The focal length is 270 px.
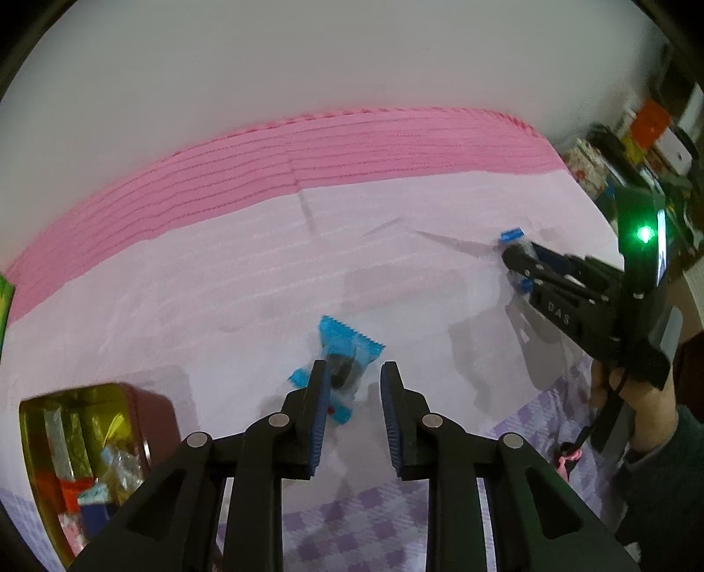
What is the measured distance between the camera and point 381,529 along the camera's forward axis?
0.117 m

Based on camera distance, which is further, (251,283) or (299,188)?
(299,188)

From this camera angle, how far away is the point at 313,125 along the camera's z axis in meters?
0.285

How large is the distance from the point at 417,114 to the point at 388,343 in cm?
32.4

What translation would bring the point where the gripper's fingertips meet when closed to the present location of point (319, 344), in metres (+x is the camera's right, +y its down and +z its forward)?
(-0.021, -0.005, 0.040)

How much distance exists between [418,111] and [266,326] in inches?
13.93

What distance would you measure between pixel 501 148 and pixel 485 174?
9.3cm

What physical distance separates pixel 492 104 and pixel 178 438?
0.602m

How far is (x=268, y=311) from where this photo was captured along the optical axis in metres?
0.178

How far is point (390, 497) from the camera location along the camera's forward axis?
5.04 inches

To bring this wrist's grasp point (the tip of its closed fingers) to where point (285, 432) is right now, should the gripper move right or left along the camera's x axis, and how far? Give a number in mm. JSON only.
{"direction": "left", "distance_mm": 19}

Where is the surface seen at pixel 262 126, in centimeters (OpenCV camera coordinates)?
(-11.4, -21.4, 27.9)

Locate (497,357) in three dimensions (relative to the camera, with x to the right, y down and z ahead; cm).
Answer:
(10.6, 4.4, 17.5)

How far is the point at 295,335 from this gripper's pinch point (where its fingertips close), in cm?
5.7

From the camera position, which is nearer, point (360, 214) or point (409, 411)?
point (409, 411)

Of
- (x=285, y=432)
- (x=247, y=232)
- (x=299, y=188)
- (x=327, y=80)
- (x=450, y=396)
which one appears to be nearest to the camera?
(x=285, y=432)

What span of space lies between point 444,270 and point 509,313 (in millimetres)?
65

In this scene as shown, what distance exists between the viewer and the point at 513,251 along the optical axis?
0.666ft

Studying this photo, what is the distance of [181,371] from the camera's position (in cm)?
15.3

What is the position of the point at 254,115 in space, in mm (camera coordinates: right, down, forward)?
(-123, -226, 267)

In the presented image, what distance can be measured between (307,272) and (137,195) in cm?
24.2

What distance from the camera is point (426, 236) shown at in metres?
0.220

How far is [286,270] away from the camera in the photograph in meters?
0.194

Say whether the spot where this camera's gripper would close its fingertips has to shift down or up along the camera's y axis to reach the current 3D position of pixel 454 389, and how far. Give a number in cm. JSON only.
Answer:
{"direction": "down", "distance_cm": 2.6}

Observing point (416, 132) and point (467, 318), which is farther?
point (416, 132)

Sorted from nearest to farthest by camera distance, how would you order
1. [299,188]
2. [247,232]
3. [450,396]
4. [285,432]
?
[285,432] → [450,396] → [247,232] → [299,188]

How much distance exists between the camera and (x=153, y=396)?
0.389ft
